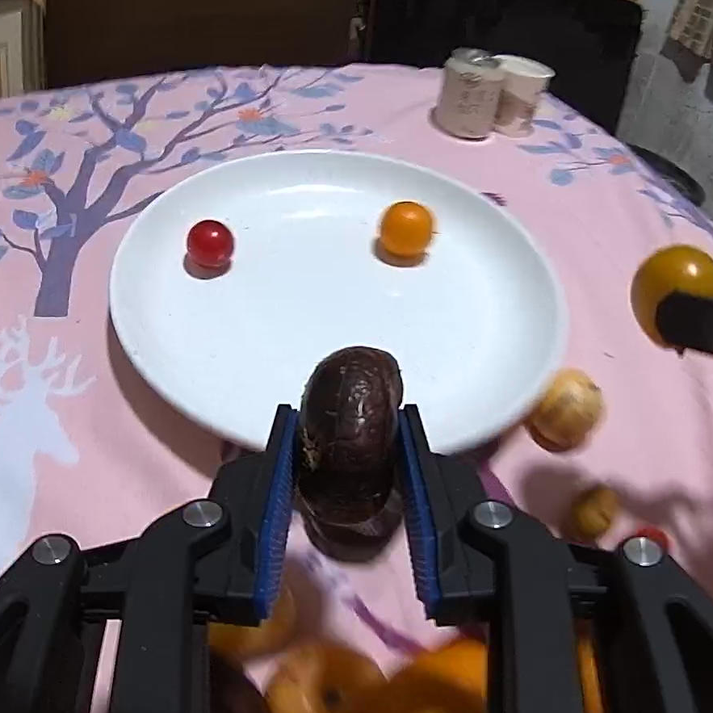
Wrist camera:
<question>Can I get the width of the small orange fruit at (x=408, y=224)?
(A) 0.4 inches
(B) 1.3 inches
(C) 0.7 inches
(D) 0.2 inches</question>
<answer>(B) 1.3 inches</answer>
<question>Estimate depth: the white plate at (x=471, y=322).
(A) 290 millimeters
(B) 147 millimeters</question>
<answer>(A) 290 millimeters</answer>
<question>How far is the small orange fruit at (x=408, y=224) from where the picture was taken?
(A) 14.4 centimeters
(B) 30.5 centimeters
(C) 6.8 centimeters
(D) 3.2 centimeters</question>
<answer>(B) 30.5 centimeters</answer>
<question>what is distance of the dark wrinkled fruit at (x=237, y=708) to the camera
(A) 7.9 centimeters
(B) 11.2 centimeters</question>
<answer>(B) 11.2 centimeters</answer>
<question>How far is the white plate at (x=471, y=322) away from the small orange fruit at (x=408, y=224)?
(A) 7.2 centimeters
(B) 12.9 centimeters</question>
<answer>(A) 7.2 centimeters</answer>
